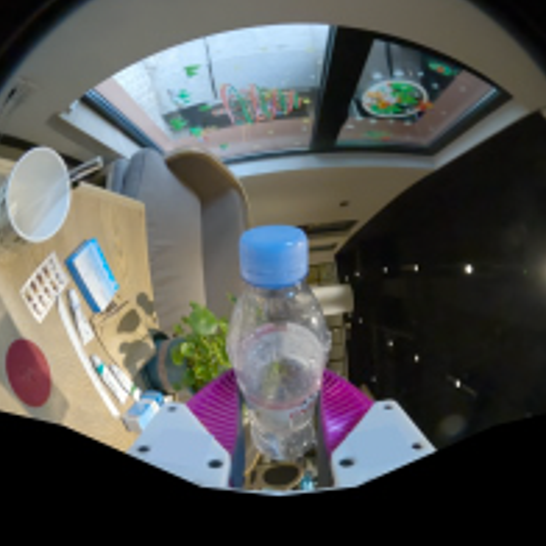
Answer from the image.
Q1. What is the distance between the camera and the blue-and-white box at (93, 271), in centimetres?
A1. The camera is separated from the blue-and-white box at (93, 271) by 30.8 centimetres.

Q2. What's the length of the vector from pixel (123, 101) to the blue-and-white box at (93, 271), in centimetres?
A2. The estimated distance from the blue-and-white box at (93, 271) to pixel (123, 101) is 90.6 centimetres.

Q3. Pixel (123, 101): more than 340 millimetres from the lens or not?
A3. Yes

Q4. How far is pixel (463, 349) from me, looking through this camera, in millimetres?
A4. Along the camera's viewing axis, pixel (463, 349) is 2198 millimetres out.

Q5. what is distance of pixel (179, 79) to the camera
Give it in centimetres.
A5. Measured from the camera, pixel (179, 79) is 67.1 centimetres away.

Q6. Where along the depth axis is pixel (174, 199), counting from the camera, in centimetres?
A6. The z-distance from the camera to pixel (174, 199) is 107.7 centimetres.

